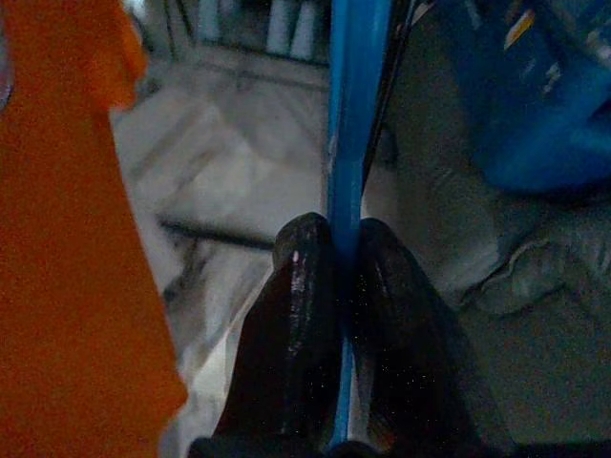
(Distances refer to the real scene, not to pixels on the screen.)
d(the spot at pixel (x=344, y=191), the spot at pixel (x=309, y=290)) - 2.4 cm.
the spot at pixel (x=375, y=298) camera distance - 6.8 cm.
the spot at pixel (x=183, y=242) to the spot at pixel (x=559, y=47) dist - 71.5 cm.
